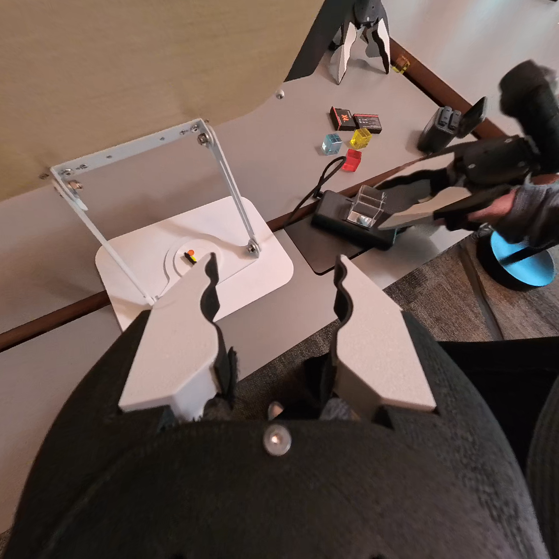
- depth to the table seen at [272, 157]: 42.0 centimeters
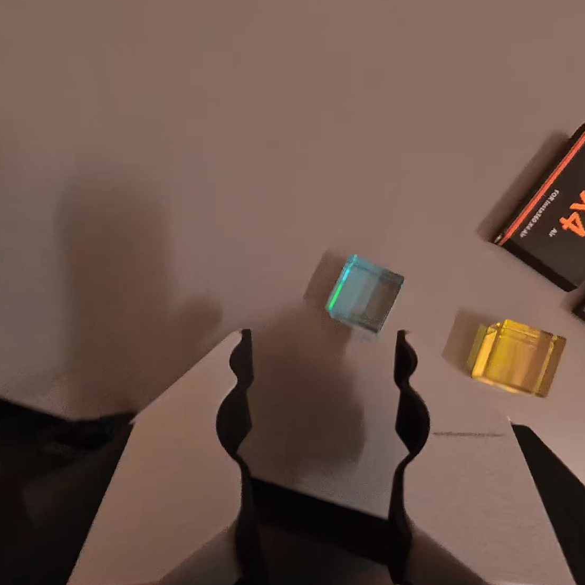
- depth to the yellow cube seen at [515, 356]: 15.4 centimeters
